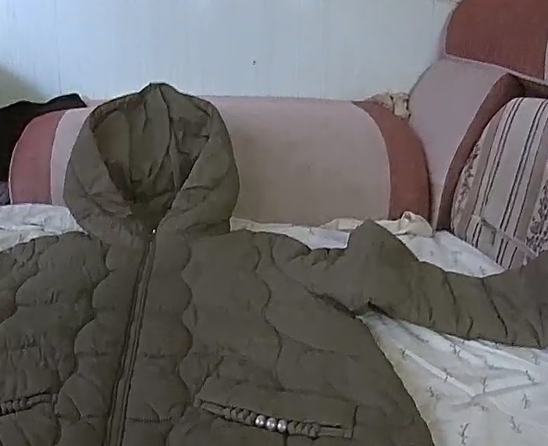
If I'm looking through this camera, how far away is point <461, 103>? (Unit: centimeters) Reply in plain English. Seen from the camera, point <461, 103> lies at a depth of 92.5 centimeters.
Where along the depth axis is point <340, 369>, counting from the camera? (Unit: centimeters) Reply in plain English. Seen from the camera, point <340, 369> lies at a depth of 44.5 centimeters.
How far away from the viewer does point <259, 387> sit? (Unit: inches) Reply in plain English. Relative to the camera, point <259, 387> sits at a depth of 16.3 inches.
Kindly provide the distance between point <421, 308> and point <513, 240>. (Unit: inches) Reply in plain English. Going straight from point <421, 308> to point <513, 240> covers 11.0 inches.
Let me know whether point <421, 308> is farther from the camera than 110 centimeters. No
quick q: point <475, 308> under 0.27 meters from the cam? No
